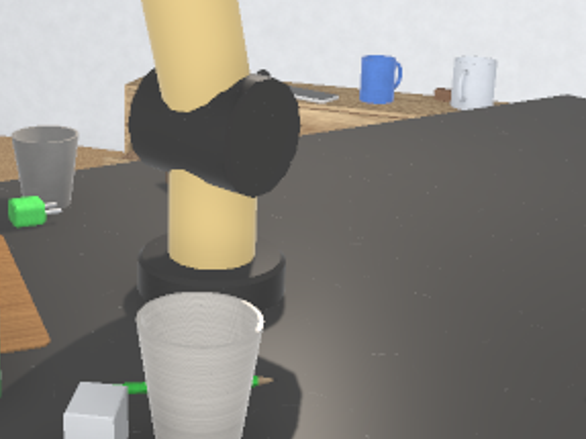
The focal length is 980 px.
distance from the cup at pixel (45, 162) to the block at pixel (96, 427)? It's about 18.2 in.
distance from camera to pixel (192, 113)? The camera is 29.4 in from pixel (192, 113).
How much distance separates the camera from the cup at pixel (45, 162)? Its depth is about 38.7 in.
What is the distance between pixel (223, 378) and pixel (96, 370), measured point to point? Just about 6.2 in.
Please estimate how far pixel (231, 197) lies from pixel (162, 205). The distance is about 10.9 in.
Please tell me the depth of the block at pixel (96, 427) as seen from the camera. Roughly 22.9 in from the viewpoint.
